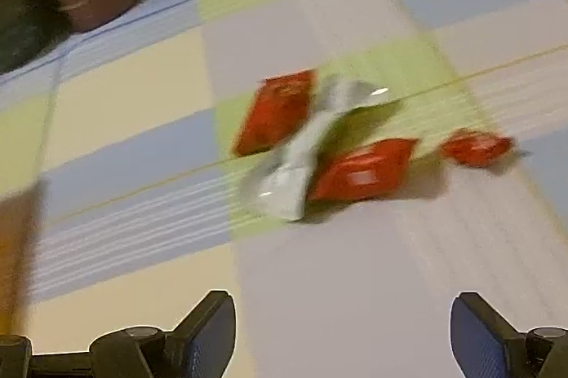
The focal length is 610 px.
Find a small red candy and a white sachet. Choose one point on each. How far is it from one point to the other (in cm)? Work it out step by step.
Small red candy: at (474, 150), depth ≈ 35.2 cm
White sachet: at (311, 143), depth ≈ 38.1 cm
Difference in the image plane ≈ 9.7 cm
Depth difference = 38.1 - 35.2 = 2.9 cm
Total distance = √(difference in the image plane² + depth difference²) = √(9.7² + 2.9²) = 10.1 cm
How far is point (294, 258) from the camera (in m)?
0.349
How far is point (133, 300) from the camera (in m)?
0.358
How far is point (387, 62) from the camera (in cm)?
46.5
